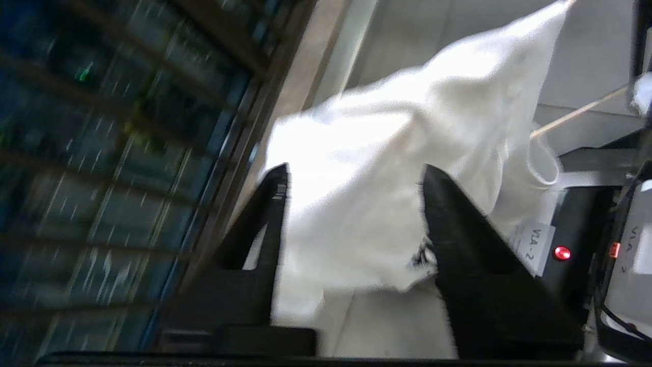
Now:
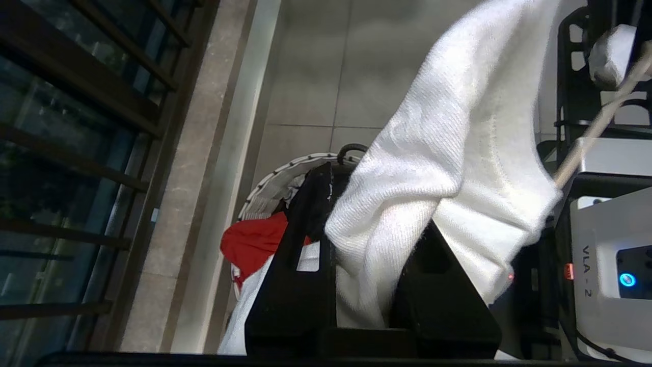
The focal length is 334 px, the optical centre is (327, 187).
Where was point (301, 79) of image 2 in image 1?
[401, 39]
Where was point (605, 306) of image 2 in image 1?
[633, 281]
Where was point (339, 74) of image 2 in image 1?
[440, 36]
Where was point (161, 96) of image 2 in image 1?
[273, 46]
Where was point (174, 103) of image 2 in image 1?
[283, 54]
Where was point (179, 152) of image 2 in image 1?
[281, 97]
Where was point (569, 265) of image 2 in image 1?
[617, 244]
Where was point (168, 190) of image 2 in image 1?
[268, 128]
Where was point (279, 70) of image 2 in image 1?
[381, 28]
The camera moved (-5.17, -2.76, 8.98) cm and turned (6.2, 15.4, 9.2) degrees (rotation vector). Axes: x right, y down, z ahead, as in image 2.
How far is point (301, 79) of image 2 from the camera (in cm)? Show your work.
In image 1: (401, 39)
Lens distortion: small
Without the rotation = (401, 39) rotated by (-6.2, -15.4, -9.2) degrees = (289, 80)
Disparity in x = 289 − 301 = -12 px
Pixels from centre = 289 − 327 = -38 px
Depth = (focal length × move right − pixels from centre × move ahead) ÷ disparity = (334 × (-5.17) − (-38) × 8.98) ÷ (-12) = (-1726.78 − (-341.24)) ÷ (-12) = -1385.54 ÷ (-12) = 115.5 cm
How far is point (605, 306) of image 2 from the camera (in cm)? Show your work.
In image 1: (633, 281)
Lens distortion: small
Without the rotation = (633, 281) rotated by (-6.2, -15.4, -9.2) degrees = (515, 264)
Disparity in x = 515 − 605 = -90 px
Pixels from centre = 515 − 327 = 188 px
Depth = (focal length × move right − pixels from centre × move ahead) ÷ disparity = (334 × (-5.17) − 188 × 8.98) ÷ (-90) = (-1726.78 − 1688.24) ÷ (-90) = -3415.02 ÷ (-90) = 37.9 cm
